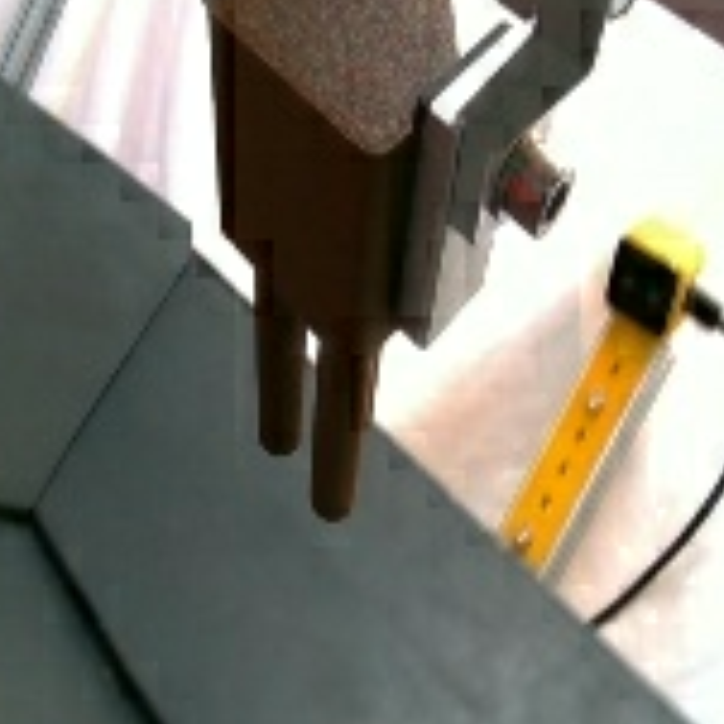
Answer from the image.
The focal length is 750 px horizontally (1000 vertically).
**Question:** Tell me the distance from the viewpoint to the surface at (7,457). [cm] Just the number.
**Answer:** 42.2

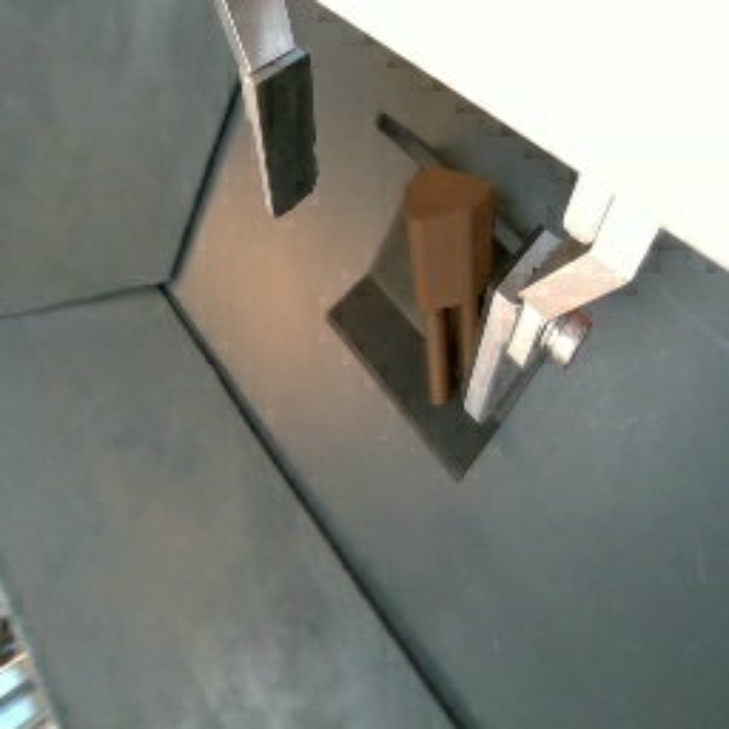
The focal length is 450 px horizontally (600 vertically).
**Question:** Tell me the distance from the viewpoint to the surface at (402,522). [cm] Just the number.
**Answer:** 32.9

